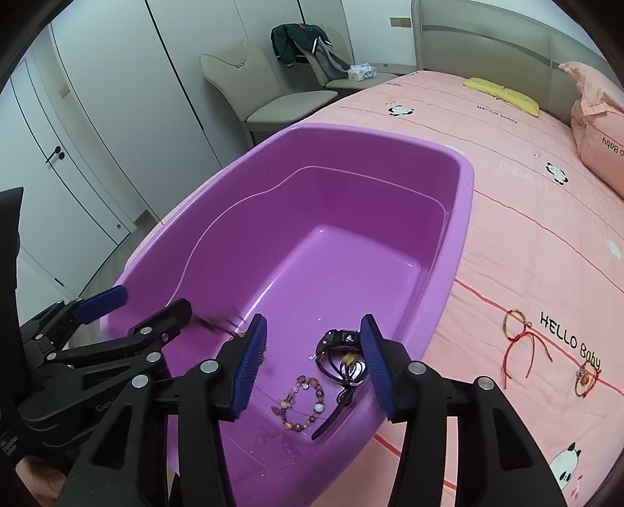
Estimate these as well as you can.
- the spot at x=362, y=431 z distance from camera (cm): 9.0
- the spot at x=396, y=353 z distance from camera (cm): 8.8
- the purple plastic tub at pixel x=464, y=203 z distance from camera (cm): 15.8
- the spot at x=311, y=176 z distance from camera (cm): 34.5
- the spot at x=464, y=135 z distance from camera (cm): 54.8
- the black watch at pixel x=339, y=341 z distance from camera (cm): 24.8
